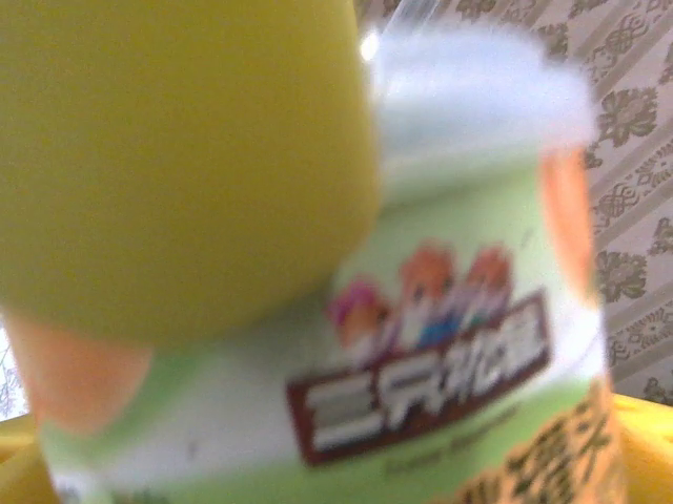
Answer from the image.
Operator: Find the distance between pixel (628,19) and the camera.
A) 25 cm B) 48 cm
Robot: B) 48 cm
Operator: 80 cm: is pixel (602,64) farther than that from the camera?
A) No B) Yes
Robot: A) No
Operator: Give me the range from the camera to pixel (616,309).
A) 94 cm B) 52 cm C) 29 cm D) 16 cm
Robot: B) 52 cm
